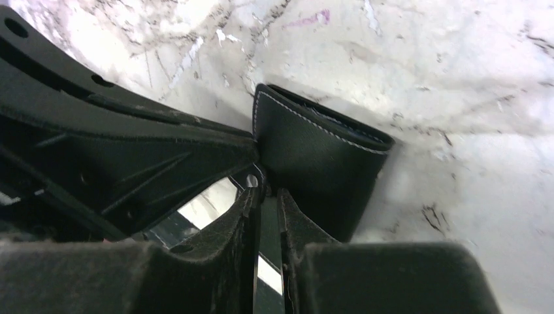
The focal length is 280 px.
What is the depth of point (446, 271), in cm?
3.1
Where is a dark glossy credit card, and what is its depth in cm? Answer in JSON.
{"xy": [171, 228], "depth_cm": 31.1}
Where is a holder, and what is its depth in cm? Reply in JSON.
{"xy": [320, 157], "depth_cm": 13.1}
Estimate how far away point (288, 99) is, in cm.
14.7
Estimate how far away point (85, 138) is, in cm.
11.5
